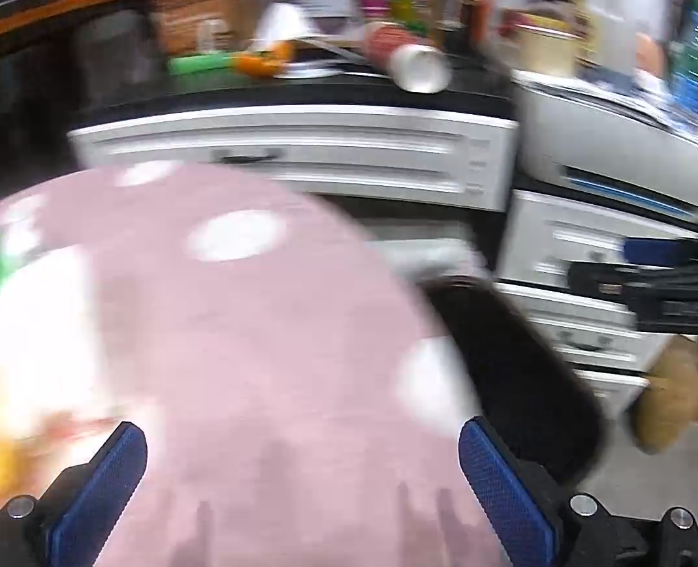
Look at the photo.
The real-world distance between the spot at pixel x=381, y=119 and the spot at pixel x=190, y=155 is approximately 32.3 centimetres.
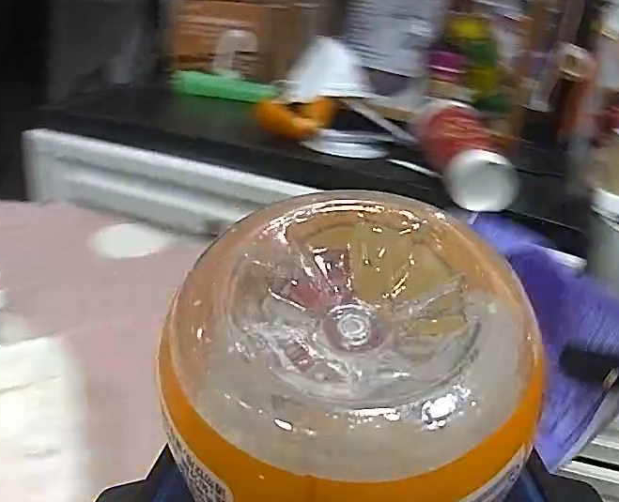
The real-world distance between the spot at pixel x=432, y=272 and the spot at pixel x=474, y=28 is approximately 81.8 centimetres.
